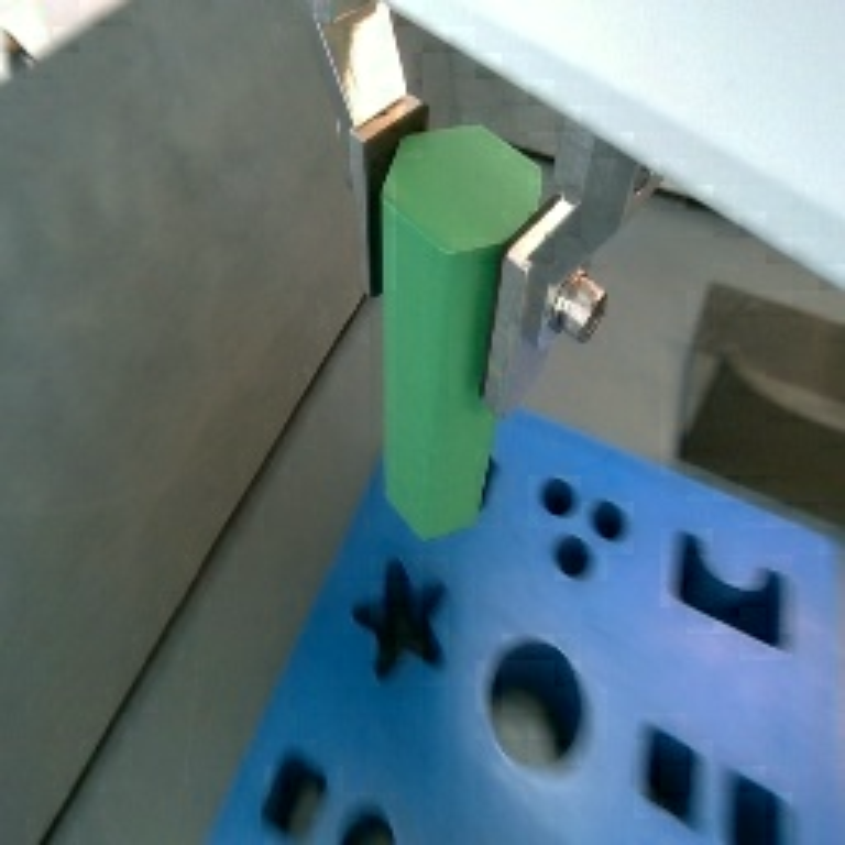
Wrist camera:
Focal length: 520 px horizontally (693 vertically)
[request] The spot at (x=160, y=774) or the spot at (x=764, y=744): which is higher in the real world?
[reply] The spot at (x=764, y=744).
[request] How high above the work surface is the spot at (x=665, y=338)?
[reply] 0.0 in.
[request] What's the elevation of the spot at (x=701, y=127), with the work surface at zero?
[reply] 9.6 in.
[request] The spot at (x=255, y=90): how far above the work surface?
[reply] 4.4 in.
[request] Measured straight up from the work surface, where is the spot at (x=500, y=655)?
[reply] 1.9 in.
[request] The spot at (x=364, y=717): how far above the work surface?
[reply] 1.9 in.
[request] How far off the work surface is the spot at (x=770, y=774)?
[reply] 1.9 in.
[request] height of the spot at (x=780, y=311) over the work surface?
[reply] 1.3 in.
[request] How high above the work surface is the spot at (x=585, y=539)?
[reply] 1.9 in.
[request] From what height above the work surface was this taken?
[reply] 10.9 in.
